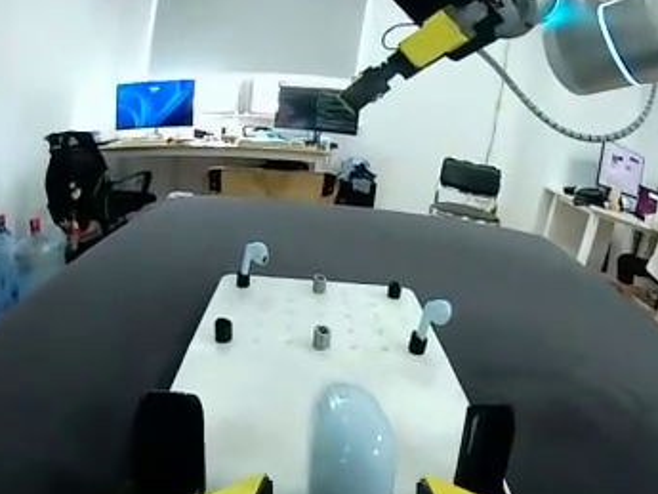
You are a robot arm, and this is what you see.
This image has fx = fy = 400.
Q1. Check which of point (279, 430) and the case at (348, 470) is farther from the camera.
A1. Looks like point (279, 430).

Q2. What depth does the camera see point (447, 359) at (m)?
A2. Depth: 0.252 metres.

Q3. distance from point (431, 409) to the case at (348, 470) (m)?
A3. It's about 0.121 metres.

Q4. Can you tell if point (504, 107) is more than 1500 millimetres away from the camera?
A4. yep

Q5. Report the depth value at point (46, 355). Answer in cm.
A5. 20.7 centimetres, roughly.

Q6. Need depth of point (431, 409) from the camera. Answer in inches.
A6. It's 7.5 inches away.

